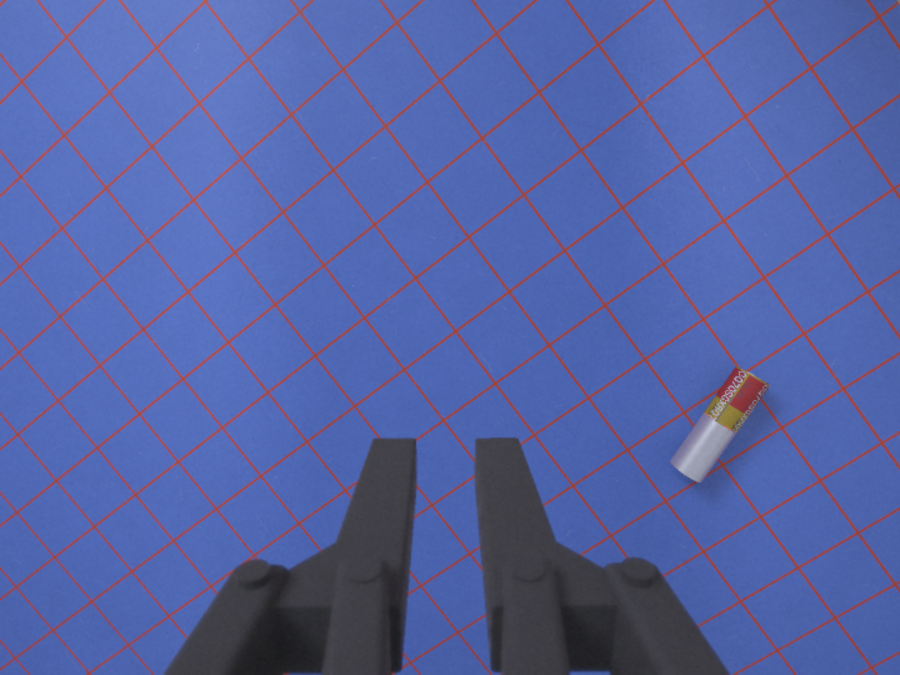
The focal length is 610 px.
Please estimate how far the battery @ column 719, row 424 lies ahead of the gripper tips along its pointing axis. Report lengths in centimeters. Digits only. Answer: 20.5
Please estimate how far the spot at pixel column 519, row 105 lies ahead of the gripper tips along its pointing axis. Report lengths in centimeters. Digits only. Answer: 26.5
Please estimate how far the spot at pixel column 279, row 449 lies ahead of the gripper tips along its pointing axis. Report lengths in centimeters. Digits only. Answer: 24.9
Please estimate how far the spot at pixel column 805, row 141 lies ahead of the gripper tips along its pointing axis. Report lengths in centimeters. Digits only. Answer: 24.4
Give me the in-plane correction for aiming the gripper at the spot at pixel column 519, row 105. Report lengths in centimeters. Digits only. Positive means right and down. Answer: [4.3, -8.4]
